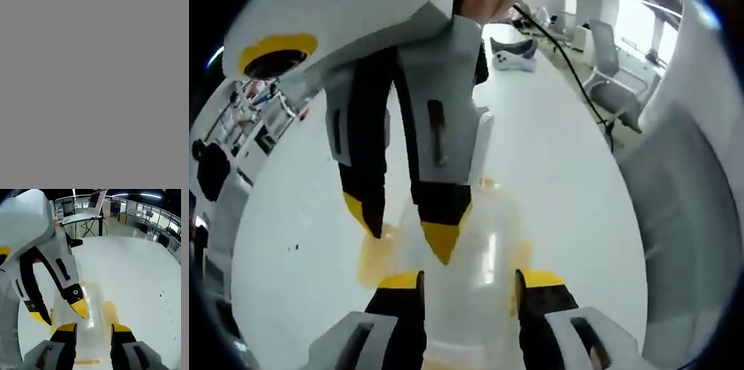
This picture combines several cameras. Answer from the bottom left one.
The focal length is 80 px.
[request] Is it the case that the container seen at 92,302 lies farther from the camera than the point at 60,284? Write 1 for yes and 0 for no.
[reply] 1
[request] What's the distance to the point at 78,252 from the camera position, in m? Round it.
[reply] 0.39
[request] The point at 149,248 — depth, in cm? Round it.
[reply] 44
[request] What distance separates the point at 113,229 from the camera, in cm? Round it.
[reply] 278
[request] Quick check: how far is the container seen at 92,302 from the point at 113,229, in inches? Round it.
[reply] 139
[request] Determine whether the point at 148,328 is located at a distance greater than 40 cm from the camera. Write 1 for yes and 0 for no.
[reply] 0
